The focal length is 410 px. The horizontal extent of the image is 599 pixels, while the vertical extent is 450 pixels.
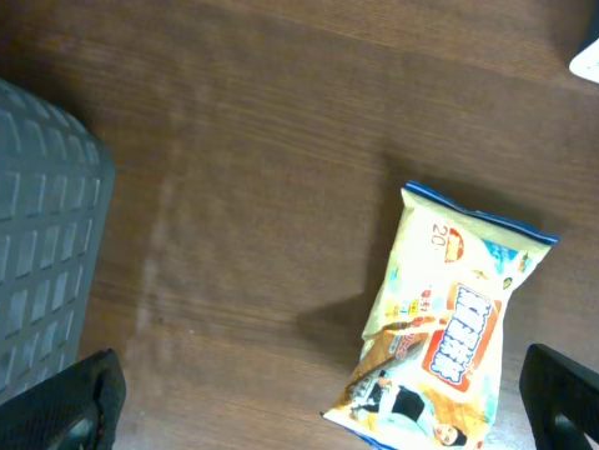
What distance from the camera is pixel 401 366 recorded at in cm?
31.5

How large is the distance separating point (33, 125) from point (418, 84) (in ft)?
0.915

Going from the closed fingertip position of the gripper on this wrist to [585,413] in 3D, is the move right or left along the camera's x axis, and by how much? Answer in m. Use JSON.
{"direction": "right", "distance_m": 0.047}

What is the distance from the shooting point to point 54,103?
364 mm

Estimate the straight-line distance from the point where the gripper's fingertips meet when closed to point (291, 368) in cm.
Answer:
28.6

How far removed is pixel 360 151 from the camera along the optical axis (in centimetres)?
34.7

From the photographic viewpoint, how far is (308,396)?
365 mm

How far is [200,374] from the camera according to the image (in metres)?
0.371

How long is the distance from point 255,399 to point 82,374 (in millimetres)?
313

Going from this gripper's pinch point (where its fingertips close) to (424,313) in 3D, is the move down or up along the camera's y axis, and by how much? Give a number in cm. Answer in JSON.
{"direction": "down", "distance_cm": 3.7}

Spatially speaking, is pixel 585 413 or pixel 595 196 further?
pixel 595 196

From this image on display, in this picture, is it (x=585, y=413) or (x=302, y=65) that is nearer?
(x=585, y=413)

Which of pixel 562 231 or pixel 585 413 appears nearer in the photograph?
pixel 585 413

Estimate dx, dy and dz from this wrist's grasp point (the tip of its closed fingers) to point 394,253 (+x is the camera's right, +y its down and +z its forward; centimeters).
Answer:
(7.4, -1.1, 23.6)

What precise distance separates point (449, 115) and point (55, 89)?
341mm

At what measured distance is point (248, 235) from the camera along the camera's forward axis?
0.359 m

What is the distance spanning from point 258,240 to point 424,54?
0.700 ft

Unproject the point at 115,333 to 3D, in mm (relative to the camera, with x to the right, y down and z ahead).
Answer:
(-165, 97, 374)

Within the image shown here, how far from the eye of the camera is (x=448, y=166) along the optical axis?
34.1cm

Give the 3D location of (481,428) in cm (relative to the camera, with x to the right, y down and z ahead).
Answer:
(14.1, 15.7, 30.3)

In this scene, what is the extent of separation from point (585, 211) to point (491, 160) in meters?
0.095

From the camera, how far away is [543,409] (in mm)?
83

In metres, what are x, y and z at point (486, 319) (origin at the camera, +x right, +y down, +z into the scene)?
(0.146, 0.074, 0.308)

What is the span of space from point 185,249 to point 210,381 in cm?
12.2

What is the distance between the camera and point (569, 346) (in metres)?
0.344
